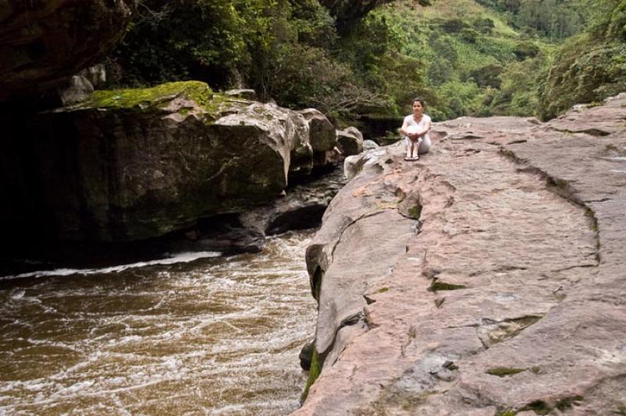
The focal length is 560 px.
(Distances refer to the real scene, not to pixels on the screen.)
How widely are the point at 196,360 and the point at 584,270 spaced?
13.8ft

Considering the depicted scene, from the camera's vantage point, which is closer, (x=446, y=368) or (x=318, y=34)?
(x=446, y=368)

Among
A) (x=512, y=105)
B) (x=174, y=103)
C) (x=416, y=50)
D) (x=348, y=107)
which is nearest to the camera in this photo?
(x=174, y=103)

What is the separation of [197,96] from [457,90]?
54575 millimetres

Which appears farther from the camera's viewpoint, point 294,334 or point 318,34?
point 318,34

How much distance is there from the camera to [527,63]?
5172 centimetres

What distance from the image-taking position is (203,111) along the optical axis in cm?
1025

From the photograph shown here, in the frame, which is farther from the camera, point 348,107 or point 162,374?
point 348,107

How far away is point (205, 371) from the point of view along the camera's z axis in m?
5.62

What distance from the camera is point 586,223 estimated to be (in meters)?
3.64

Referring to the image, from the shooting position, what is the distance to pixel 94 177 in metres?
10.1

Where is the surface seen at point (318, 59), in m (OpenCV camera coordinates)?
(0.18, -5.40, 20.22)

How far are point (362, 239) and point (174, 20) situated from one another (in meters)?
10.9

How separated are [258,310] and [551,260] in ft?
16.2

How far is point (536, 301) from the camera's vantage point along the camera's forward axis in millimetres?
2719

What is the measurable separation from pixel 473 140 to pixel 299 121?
5.95 metres

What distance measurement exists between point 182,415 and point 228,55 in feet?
36.1

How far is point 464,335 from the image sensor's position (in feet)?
8.29

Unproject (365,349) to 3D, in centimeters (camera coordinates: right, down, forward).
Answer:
(25, 68, 266)

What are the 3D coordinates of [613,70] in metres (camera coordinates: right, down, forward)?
(8.07, -3.68, 14.98)

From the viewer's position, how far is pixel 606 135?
6012 millimetres

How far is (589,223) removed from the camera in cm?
362

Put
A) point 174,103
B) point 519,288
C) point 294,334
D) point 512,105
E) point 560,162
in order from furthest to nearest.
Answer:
point 512,105, point 174,103, point 294,334, point 560,162, point 519,288
